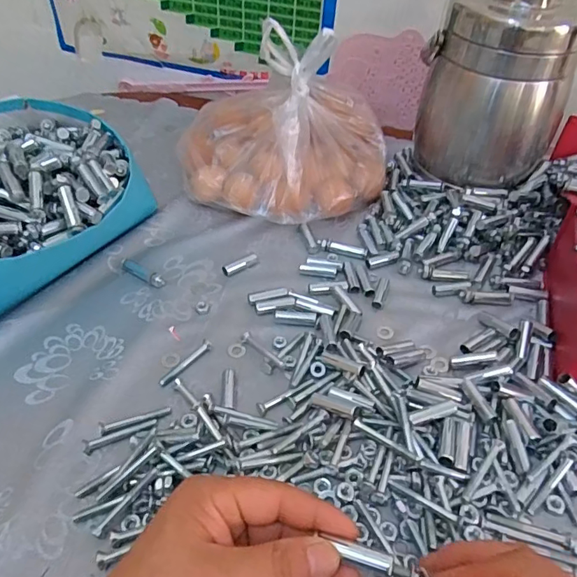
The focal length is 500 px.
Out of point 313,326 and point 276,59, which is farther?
point 276,59

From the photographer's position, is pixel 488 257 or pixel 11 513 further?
pixel 488 257

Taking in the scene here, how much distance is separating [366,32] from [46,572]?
731 millimetres

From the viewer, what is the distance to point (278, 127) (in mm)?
535

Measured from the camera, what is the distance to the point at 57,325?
1.531ft

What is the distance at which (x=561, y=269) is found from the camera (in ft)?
1.683

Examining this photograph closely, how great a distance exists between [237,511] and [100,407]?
0.195 metres

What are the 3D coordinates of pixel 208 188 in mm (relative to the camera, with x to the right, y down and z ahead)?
(-93, -117, 582)

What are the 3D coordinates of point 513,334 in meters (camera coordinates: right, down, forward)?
(0.207, 0.042, 0.459)

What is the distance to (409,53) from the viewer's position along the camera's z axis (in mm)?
717

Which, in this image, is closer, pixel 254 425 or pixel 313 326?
pixel 254 425

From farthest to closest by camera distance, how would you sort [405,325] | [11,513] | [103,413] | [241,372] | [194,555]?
[405,325], [241,372], [103,413], [11,513], [194,555]

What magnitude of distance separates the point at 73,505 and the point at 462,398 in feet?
1.019

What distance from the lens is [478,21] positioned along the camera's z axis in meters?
0.526

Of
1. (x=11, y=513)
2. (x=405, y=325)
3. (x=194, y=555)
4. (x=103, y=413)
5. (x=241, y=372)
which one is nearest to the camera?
(x=194, y=555)

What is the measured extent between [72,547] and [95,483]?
0.137ft

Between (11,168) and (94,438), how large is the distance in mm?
248

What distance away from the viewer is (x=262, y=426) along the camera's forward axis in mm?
392

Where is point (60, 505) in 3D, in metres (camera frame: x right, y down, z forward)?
(-0.160, 0.152, 0.350)

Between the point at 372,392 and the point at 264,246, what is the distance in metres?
0.222

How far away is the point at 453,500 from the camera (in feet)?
1.163

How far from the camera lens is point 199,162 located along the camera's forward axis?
597 millimetres

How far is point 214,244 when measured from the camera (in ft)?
1.858
